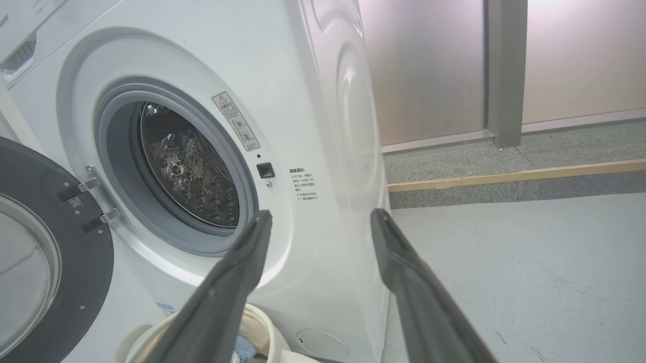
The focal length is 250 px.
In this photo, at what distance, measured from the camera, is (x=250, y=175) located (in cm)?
37.2

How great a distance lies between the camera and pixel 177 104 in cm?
34.6

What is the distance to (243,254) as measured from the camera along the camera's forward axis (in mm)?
82

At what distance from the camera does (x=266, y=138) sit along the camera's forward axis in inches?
12.29

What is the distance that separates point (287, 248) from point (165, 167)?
0.344 meters

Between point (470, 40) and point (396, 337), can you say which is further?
point (470, 40)

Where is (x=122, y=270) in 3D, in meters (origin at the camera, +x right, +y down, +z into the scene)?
(-0.501, 0.233, 0.612)

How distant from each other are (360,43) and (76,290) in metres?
0.751

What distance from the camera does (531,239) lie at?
0.712 metres

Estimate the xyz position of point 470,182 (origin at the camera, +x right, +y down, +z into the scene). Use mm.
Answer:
(549, 12, 901)

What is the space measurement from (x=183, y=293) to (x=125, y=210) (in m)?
0.231

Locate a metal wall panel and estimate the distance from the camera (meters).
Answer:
(429, 65), 1.051 meters

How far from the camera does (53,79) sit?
37.9 centimetres

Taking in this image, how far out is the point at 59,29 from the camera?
345mm

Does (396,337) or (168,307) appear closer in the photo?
(396,337)

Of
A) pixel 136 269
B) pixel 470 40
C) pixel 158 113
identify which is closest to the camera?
pixel 158 113

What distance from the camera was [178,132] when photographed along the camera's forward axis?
1.649ft

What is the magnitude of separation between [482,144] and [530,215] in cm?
40.8
